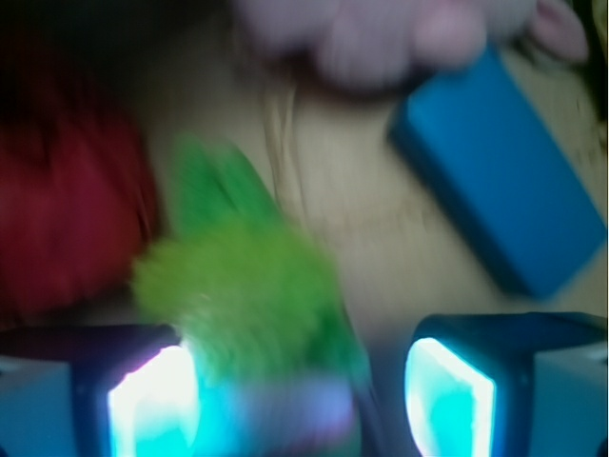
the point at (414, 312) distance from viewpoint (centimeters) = 9.4
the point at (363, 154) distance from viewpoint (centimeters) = 9.5
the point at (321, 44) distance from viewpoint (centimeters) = 7.4
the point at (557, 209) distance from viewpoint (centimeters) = 7.9
